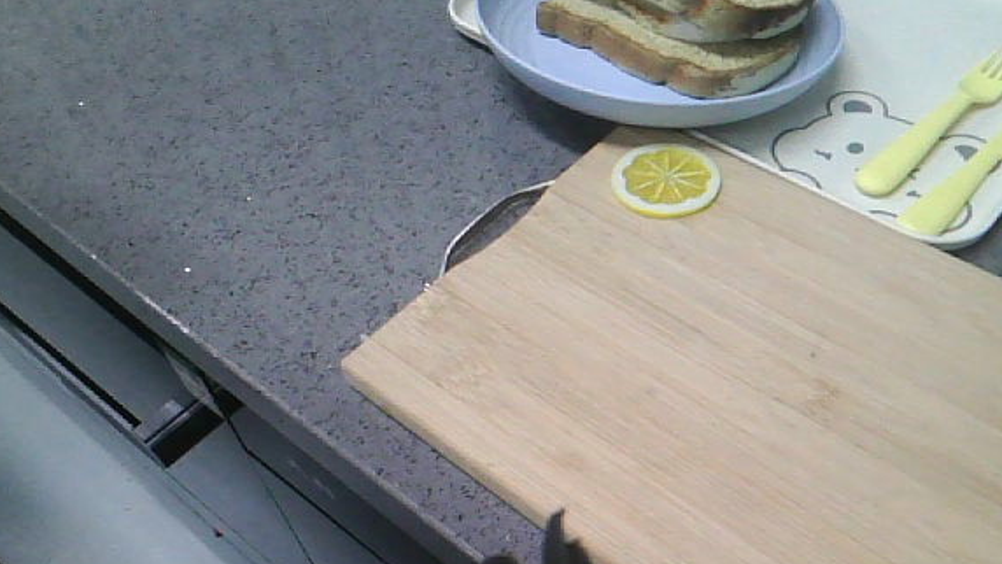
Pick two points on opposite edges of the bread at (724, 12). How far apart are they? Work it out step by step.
True size ≈ 10.5 cm
Edges: (626, 12), (808, 12)
Size in the image = 808 - 626 = 182 px
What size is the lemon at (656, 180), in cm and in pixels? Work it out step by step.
True size ≈ 5.8 cm
Edges: (612, 180), (720, 180)
Size in the image = 720 - 612 = 108 px
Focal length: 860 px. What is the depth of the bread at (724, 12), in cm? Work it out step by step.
Depth = focal length × true size / size in the image = 860 × 10.5 / 182 = 49.6 cm
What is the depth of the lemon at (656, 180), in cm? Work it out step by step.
Depth = focal length × true size / size in the image = 860 × 5.8 / 108 = 46.2 cm
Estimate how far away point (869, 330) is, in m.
0.407
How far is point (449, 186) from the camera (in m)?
0.499
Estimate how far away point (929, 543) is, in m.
0.342
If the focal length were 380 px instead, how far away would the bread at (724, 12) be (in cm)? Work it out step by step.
Depth = focal length × true size / size in the image = 380 × 10.5 / 182 = 21.9 cm
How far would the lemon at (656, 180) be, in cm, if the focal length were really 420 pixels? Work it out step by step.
Depth = focal length × true size / size in the image = 420 × 5.8 / 108 = 22.6 cm
